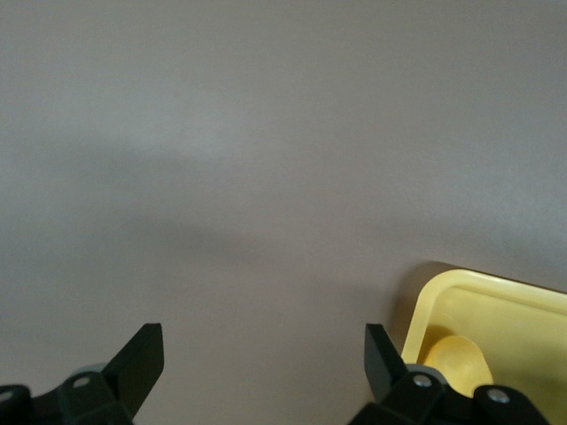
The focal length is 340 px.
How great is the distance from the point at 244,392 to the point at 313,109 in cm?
30.8

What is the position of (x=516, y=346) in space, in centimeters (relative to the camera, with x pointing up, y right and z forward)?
(-12.4, 21.9, 32.3)

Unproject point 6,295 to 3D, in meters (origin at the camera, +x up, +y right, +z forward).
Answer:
(-0.096, -0.338, 0.412)

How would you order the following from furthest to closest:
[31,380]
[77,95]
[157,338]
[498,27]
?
1. [31,380]
2. [77,95]
3. [498,27]
4. [157,338]

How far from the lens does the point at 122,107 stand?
0.37m

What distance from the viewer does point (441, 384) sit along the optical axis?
10.3 cm

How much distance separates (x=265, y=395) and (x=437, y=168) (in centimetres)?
29.3

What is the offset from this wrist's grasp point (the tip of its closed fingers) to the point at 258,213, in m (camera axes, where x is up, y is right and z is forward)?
(0.065, -0.018, 0.188)

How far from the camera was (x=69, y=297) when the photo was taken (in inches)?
15.67

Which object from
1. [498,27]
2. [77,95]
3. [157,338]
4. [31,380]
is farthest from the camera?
[31,380]

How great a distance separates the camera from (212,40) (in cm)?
34.6

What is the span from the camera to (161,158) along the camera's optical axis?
14.36 inches

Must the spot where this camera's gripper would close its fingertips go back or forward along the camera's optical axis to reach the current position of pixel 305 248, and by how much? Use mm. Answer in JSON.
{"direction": "forward", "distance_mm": 183}

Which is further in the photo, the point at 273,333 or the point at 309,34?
the point at 273,333

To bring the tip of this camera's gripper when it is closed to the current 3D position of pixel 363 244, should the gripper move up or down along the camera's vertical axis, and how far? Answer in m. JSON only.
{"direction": "up", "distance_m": 0.034}

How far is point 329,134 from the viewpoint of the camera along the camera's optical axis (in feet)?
1.10

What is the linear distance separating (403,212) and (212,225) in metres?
0.19

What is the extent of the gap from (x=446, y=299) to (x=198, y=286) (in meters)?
0.25

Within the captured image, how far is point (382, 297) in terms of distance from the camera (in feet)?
1.11

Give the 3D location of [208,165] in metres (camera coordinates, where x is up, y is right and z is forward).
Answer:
(0.053, -0.081, 0.357)

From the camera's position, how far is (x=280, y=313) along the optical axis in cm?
35.8

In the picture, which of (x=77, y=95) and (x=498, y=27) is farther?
(x=77, y=95)

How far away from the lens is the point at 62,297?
40.0 centimetres

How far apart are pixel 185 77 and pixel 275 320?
269mm

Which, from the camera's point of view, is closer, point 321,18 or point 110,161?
point 321,18

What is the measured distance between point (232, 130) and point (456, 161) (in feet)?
0.72

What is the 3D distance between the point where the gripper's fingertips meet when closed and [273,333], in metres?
0.21
